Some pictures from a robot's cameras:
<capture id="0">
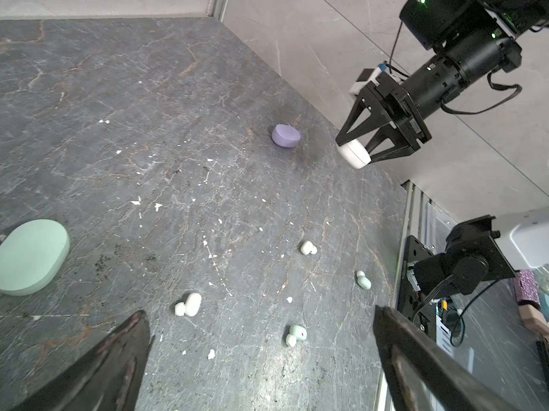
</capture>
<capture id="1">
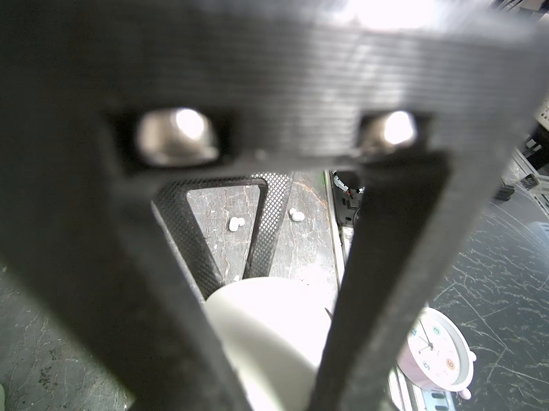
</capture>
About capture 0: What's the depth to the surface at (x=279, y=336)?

27.9 centimetres

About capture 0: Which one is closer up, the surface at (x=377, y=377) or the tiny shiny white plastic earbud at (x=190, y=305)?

The tiny shiny white plastic earbud at (x=190, y=305)

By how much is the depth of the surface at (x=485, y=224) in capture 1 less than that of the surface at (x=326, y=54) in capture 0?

11.7 centimetres

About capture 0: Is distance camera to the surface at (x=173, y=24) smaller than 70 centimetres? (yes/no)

Yes

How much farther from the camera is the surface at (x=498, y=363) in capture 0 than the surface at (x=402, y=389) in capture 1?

14.4 centimetres

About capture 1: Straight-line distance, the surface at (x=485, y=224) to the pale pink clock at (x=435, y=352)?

31.4 centimetres

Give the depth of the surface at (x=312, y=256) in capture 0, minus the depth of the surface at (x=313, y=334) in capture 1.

29.1 centimetres

